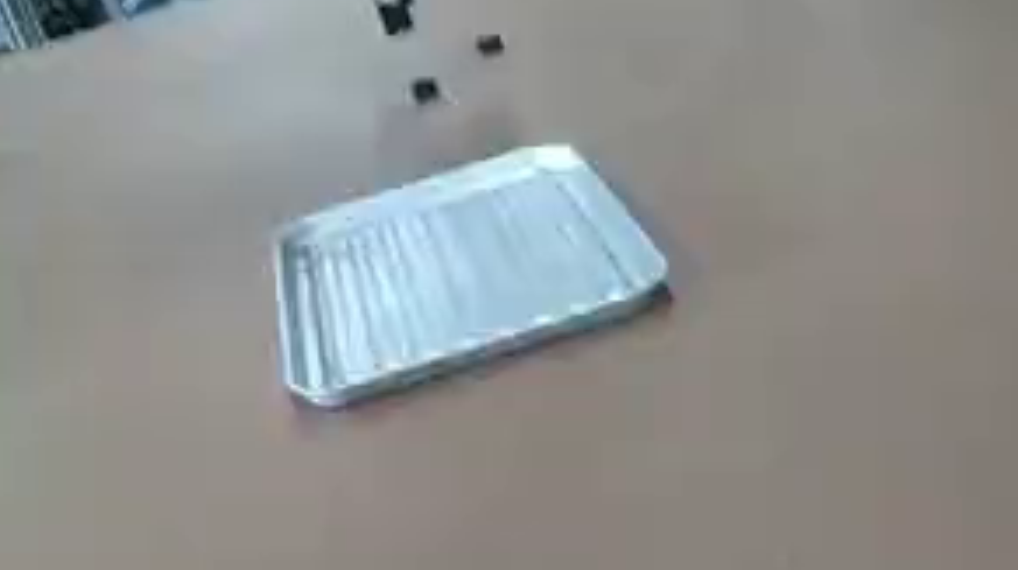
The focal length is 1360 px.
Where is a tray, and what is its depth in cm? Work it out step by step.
Pixel: (509, 253)
Edges: (282, 323), (626, 216)
Size in pixels = sqrt((626 - 282)**2 + (323 - 216)**2) = 360 px
True size ~ 19.9 cm
Distance = focal length * true size / size in pixels = 1360 * 19.9 / 360 = 75.2 cm
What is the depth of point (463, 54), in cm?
119.9
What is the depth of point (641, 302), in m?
0.67
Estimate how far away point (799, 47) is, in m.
0.99
